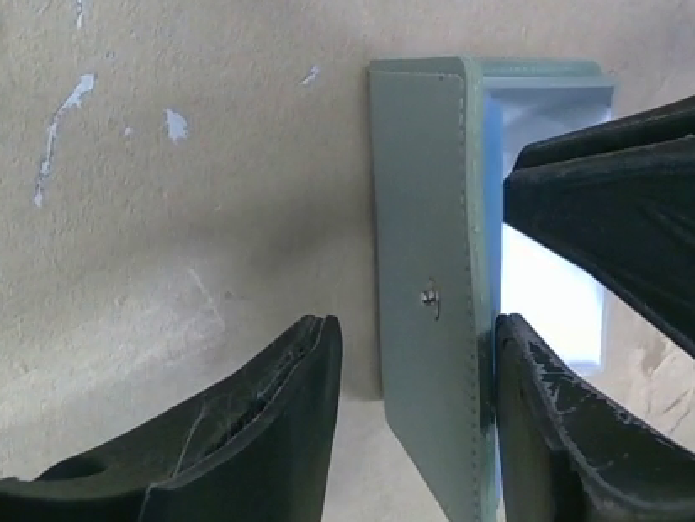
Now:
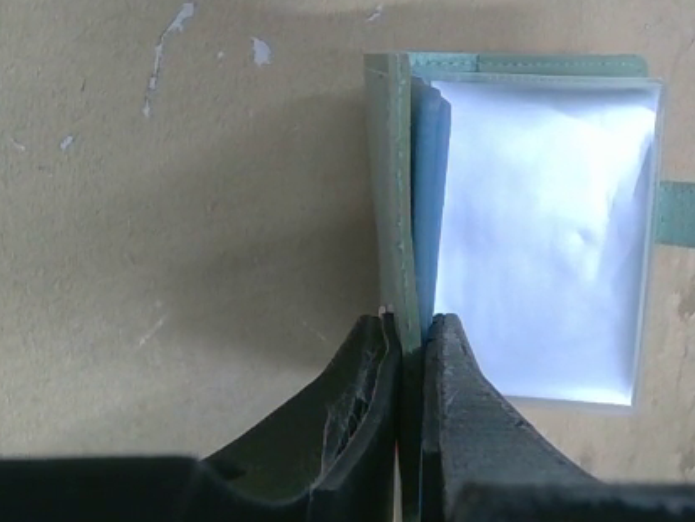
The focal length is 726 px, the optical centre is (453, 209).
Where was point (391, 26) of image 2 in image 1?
[328, 88]
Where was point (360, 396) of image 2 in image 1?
on the gripper
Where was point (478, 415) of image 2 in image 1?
on the gripper
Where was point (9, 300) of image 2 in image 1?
out of view
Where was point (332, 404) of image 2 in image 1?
on the gripper
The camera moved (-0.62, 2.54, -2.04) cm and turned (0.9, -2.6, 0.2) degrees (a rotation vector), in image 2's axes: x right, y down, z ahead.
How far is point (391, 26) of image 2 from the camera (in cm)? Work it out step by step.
In image 1: (328, 88)
Lens distortion: small
Without the rotation = (328, 88) rotated by (-0.9, 2.6, -0.2) degrees = (362, 101)
Parallax in y = 101 - 26 = 75 px
Pixels from centre = 101 - 209 = -108 px
Depth = (focal length * move down - pixels from centre * move ahead) / parallax = (726 * 2.54 - (-108) * (-2.04)) / 75 = (1844.04 - 220.32) / 75 = 1623.72 / 75 = 21.6 cm
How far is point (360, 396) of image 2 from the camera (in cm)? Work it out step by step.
In image 1: it moves with the camera, so can't triangulate
Depth: about 9.7 cm
